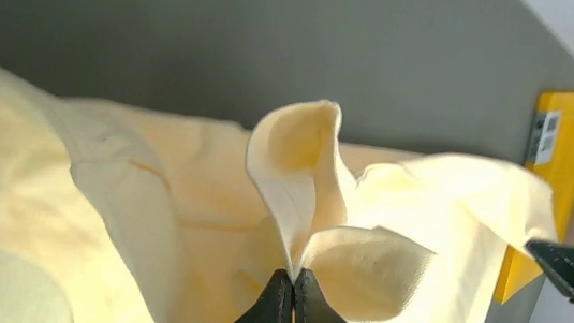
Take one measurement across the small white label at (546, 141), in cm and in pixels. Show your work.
True size ≈ 7.1 cm
Endpoints: (542, 163), (553, 112)
Size in pixels = √((553 - 542)² + (163 - 112)²) = 52 px
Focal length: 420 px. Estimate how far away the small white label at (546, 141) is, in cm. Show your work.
Depth = focal length × true size / size in pixels = 420 × 7.1 / 52 = 57.3 cm
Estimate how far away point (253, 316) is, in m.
0.099
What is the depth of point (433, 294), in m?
0.539
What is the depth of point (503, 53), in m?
0.479
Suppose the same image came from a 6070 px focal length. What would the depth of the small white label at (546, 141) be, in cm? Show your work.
Depth = focal length × true size / size in pixels = 6070 × 7.1 / 52 = 828.8 cm
